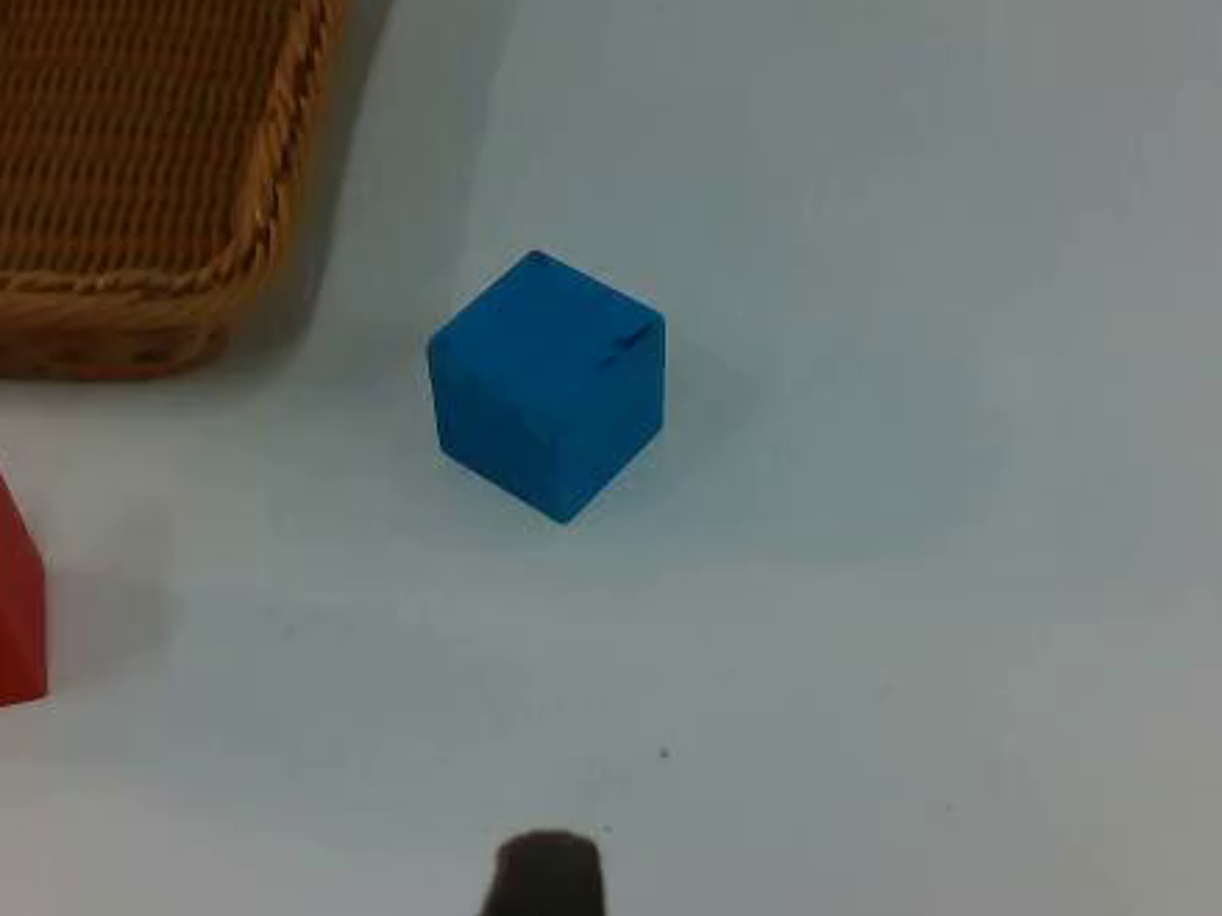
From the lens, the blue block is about 18.6 in away.
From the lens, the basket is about 23.9 in away.
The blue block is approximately 2.8 in in width.
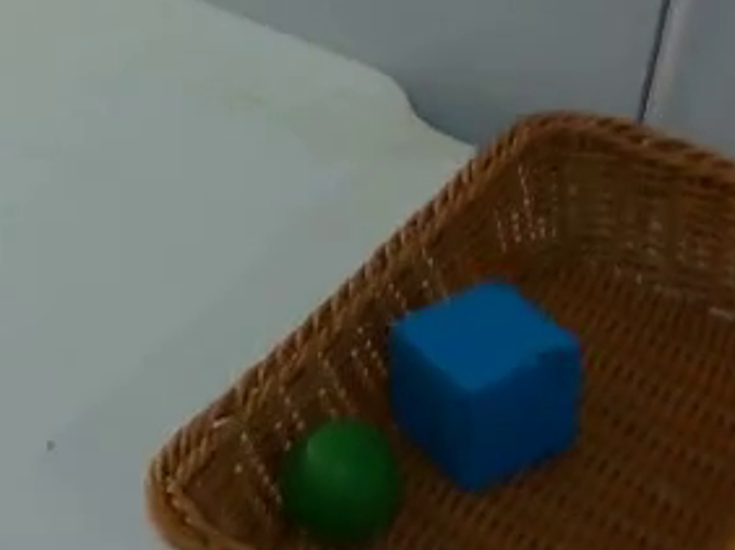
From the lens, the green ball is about 21.9 in away.
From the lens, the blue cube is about 22.5 in away.
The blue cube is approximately 3.0 in in width.
